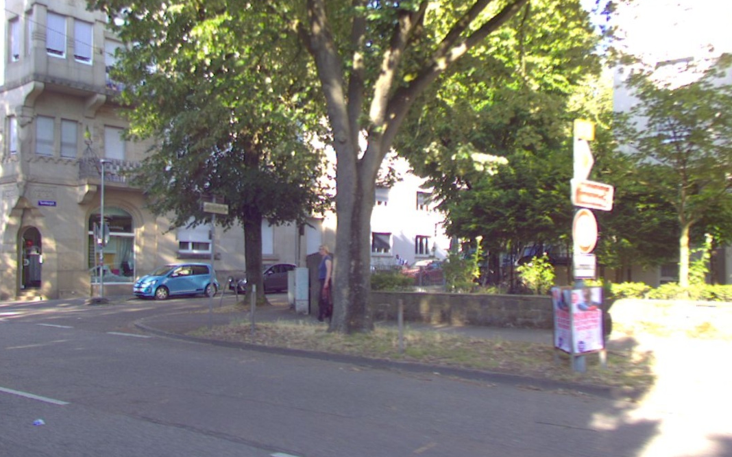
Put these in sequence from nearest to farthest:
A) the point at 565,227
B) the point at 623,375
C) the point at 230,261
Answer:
the point at 623,375, the point at 565,227, the point at 230,261

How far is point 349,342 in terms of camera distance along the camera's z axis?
12.8m

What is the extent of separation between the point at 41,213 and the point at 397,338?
19.2 metres

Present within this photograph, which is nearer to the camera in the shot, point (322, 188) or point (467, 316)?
point (467, 316)

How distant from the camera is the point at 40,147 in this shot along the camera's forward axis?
1058 inches

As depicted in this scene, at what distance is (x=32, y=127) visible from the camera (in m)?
26.6

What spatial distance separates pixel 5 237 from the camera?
87.0 ft

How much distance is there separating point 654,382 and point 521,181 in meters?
17.7

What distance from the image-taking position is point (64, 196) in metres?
27.3

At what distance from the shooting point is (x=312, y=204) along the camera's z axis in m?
19.7

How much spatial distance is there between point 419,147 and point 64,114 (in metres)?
17.3

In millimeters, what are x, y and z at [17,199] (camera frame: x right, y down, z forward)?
(-13700, -1110, 25829)

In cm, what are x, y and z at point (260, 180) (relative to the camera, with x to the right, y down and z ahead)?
(-307, -134, 1954)

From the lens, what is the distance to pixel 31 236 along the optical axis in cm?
3150

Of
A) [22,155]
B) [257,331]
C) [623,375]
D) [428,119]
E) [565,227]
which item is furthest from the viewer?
[22,155]

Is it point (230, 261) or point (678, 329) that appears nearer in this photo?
point (678, 329)

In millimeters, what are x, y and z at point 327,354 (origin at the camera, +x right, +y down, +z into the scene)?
(-673, 2125, 11744)

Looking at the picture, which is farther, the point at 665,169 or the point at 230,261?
the point at 230,261

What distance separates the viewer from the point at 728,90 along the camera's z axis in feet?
56.9

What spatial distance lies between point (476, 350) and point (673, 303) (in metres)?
4.32

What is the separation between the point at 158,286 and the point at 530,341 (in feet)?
58.8

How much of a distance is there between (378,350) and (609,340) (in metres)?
3.98

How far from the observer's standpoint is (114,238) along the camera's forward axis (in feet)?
96.2
